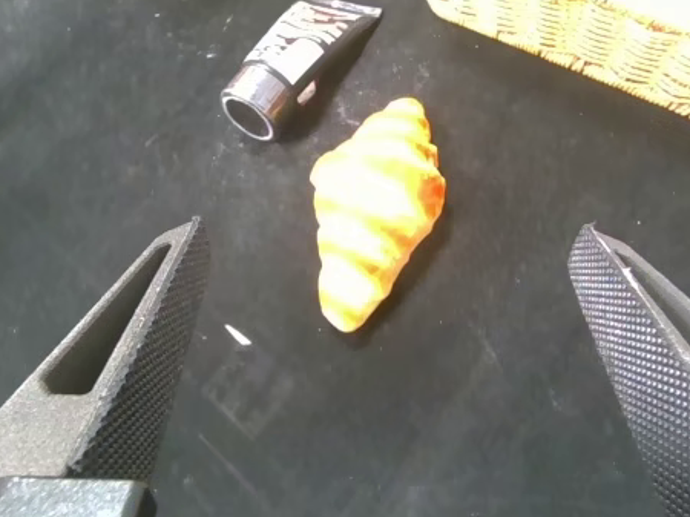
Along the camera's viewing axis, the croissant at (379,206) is eleven inches out.
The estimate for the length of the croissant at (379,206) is five inches.
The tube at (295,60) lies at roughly thirteen inches from the camera.
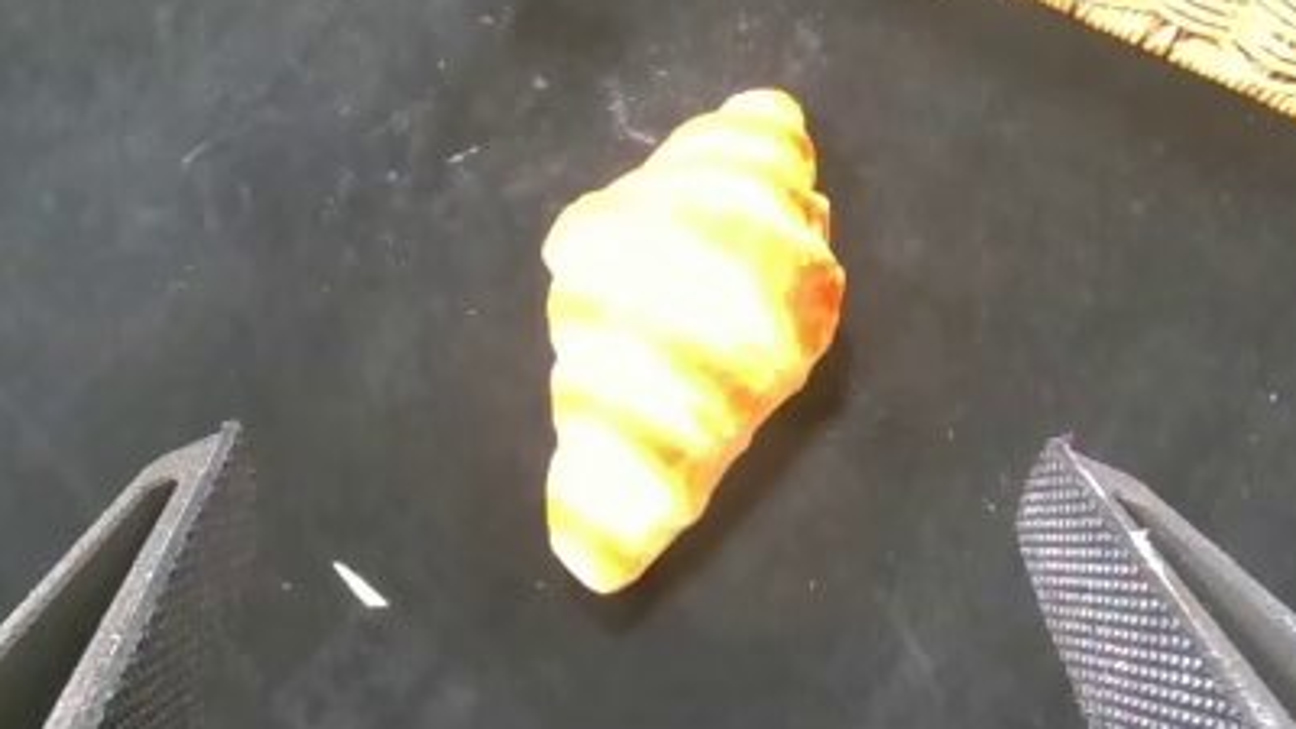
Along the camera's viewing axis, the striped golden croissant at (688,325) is eleven inches out.
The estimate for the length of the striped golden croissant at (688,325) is five inches.
